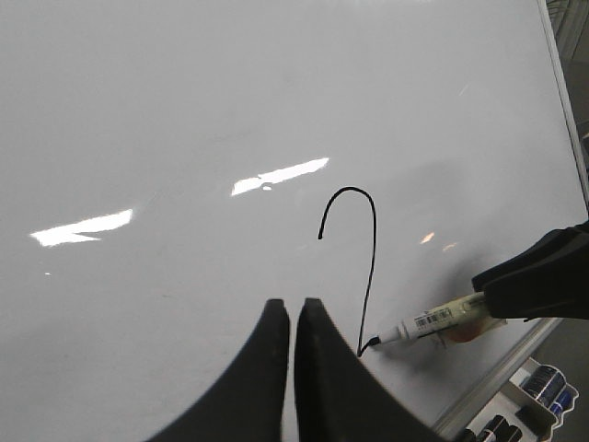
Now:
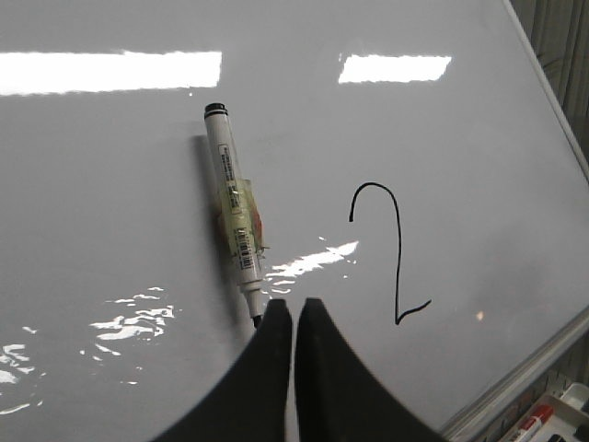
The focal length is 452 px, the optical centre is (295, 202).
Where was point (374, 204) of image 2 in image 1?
[349, 213]
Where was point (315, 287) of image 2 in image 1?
hidden
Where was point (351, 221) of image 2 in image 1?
[320, 238]
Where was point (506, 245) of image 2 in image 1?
[485, 245]
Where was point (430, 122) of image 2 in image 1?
[424, 103]
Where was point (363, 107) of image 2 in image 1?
[350, 87]
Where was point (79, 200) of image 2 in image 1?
out of view
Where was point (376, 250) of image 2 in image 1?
[347, 269]
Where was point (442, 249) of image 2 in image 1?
[418, 259]
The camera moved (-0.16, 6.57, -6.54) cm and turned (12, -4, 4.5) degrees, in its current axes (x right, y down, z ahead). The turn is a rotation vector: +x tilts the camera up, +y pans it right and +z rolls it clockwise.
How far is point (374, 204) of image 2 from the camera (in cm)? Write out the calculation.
Match in image 1: (349, 213)
Lens distortion: small
Without the rotation = (349, 213) rotated by (-12, 4, -4.5) degrees = (388, 304)
Disparity in y = 304 - 204 = 100 px
Pixels from centre = 304 - 202 = 102 px
Depth = (focal length * move down - pixels from centre * move ahead) / disparity = (452 * 6.57 - 102 * (-6.54)) / 100 = (2969.64 - (-667.08)) / 100 = 3636.72 / 100 = 36.4 cm
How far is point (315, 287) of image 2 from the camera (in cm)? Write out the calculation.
Match in image 1: hidden, so can't triangulate
Depth ≈ 30.8 cm
